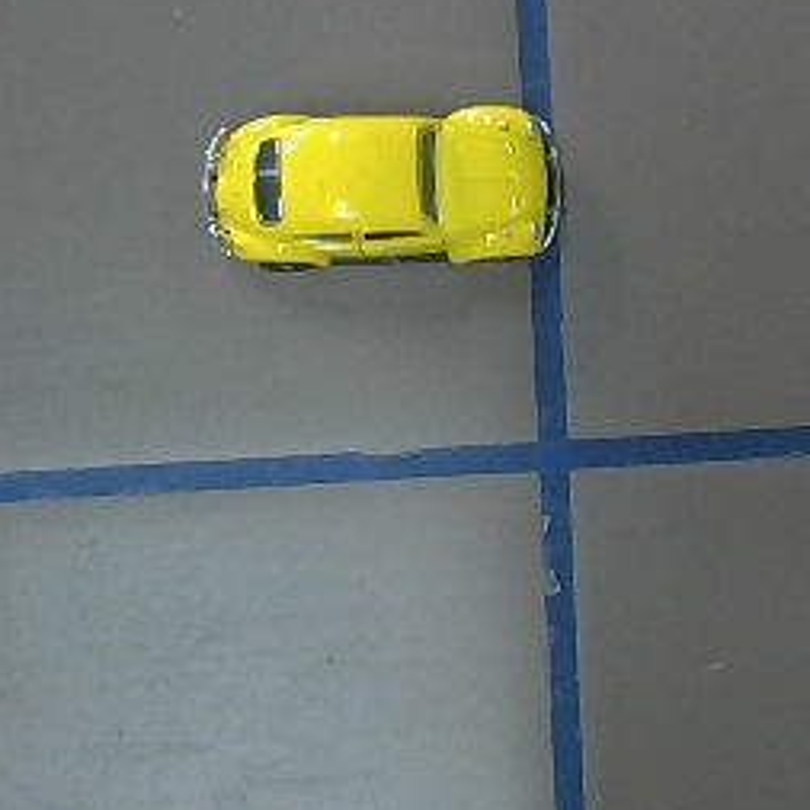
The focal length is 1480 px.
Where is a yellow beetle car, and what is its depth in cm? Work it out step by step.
Position in the image: (299, 190)
Edge pixels: (206, 196), (558, 180)
Size in the image = √((558 - 206)² + (196 - 180)²) = 352 px
True size ≈ 11.1 cm
Distance from the camera = focal length · true size / size in the image = 1480 · 11.1 / 352 = 46.7 cm
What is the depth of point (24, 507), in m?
0.500
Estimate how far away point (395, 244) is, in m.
0.465
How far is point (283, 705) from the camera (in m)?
0.506
